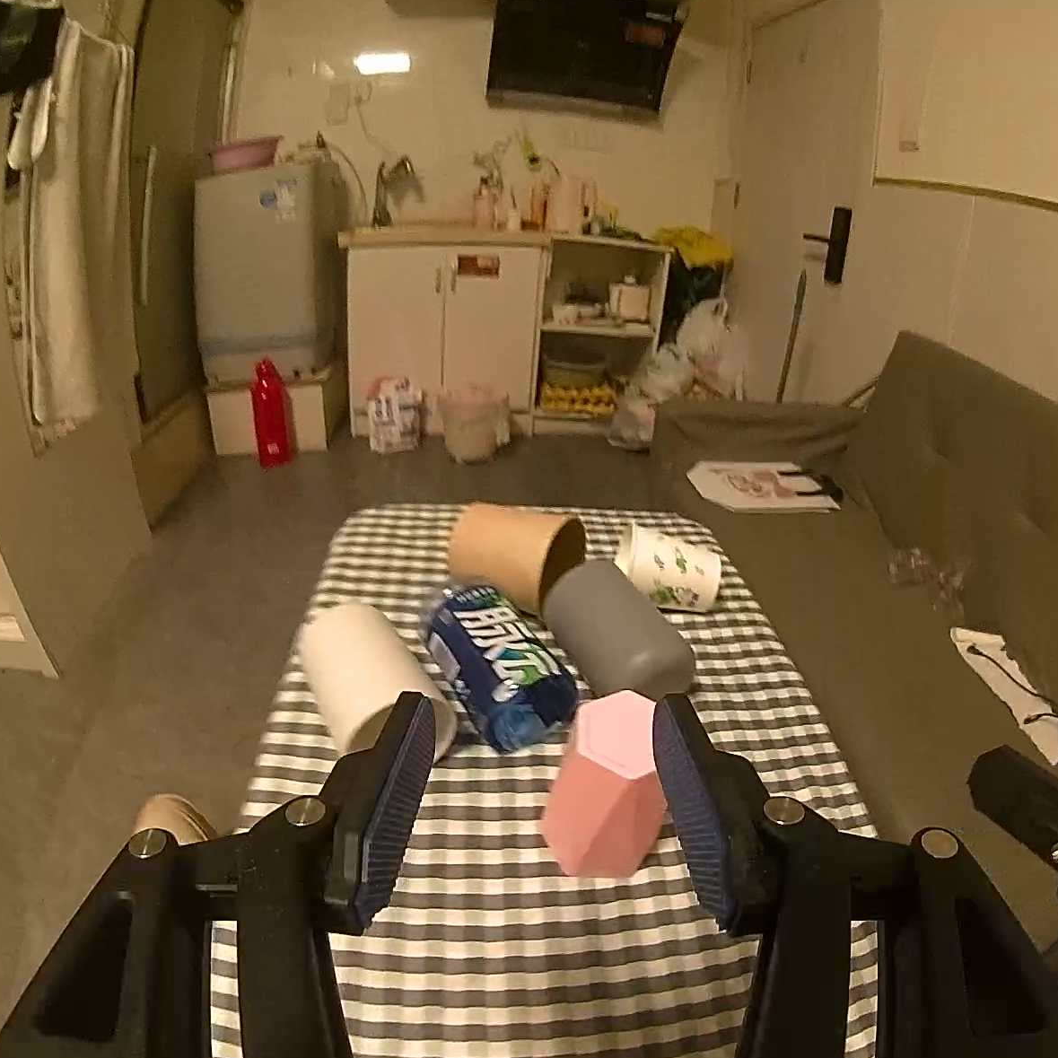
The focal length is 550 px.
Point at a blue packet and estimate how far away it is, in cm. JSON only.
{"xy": [498, 660], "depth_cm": 31.4}
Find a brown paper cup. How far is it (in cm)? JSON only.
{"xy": [512, 547], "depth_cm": 40.7}
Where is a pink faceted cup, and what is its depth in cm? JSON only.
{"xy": [605, 791], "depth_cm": 22.7}
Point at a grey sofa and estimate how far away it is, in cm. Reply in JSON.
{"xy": [1010, 526], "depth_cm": 74.7}
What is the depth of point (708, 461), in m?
1.24
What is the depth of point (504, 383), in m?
2.00
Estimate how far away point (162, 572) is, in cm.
123.2
